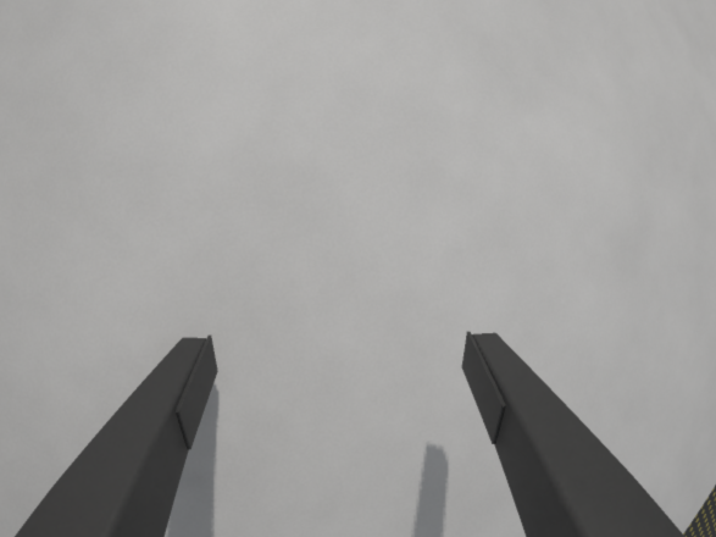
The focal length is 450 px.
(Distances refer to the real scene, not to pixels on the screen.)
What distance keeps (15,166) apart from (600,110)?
0.21 meters

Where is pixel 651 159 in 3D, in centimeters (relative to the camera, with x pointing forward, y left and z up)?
(16.6, -13.1, 4.8)

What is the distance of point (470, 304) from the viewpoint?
0.14 m

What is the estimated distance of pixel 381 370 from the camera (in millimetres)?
129

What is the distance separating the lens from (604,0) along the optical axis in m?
0.16

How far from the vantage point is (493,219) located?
14.0 centimetres

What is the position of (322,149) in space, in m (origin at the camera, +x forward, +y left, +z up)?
(0.124, 0.010, 0.034)

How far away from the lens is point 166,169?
11.1 cm

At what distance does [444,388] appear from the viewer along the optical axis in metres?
0.14

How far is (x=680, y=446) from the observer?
177mm

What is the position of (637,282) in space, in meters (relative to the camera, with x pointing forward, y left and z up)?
(0.161, -0.116, -0.007)

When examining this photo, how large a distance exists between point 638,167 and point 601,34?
61 millimetres

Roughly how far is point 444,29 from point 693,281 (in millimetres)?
165

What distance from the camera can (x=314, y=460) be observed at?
123 mm

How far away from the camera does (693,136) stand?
0.18 metres
